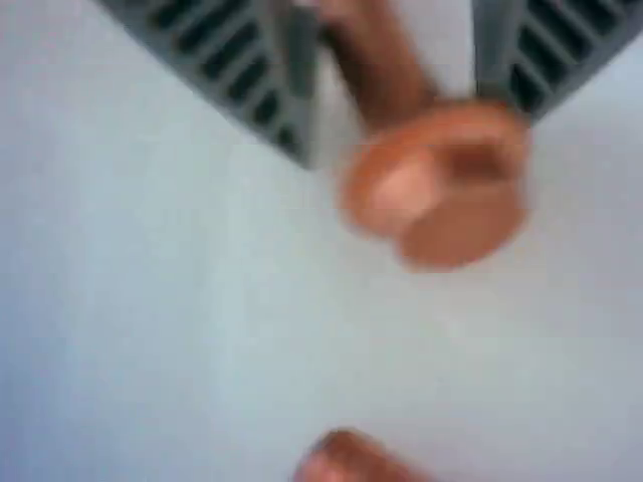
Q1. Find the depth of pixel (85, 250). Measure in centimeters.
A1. 13.7 centimeters

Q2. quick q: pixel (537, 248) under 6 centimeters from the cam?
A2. No

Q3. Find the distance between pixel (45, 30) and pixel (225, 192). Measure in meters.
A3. 0.059 meters

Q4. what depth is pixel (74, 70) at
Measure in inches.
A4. 4.6 inches

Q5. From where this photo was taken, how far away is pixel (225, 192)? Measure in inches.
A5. 5.1 inches

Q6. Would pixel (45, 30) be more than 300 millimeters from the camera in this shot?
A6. No

